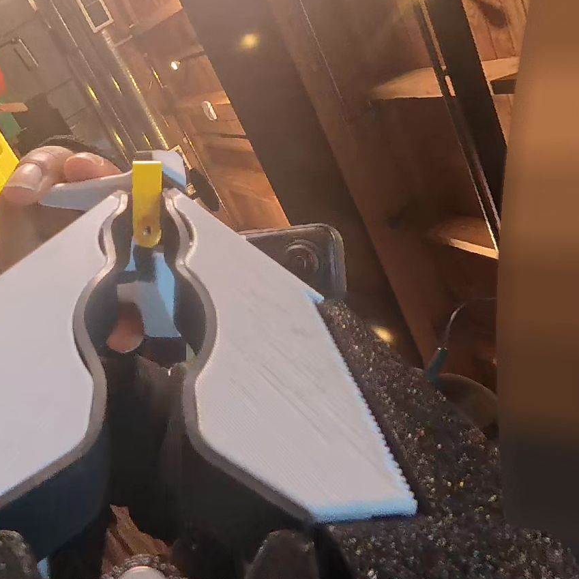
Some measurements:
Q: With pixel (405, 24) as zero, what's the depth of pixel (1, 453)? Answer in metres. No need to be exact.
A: -3.64 metres.
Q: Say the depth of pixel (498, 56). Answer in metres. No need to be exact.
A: 3.54 metres.
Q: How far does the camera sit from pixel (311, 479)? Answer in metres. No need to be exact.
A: 0.07 metres.
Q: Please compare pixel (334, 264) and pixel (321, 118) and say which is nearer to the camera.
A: Pixel (334, 264).
